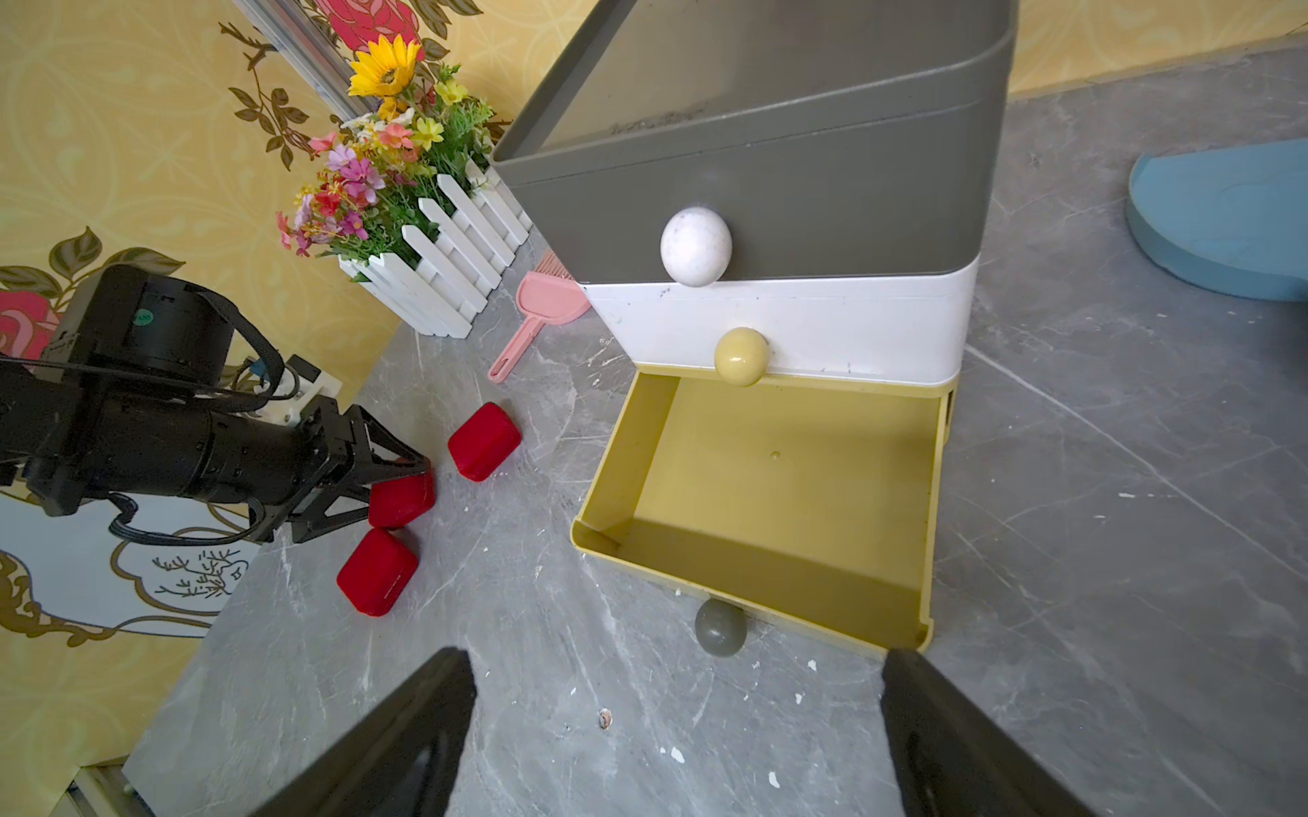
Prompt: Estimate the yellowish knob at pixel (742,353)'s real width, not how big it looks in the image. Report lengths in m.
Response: 0.027

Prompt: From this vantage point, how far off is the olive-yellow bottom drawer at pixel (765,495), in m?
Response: 0.308

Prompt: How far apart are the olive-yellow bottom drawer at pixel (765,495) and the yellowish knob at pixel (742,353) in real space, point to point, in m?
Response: 0.114

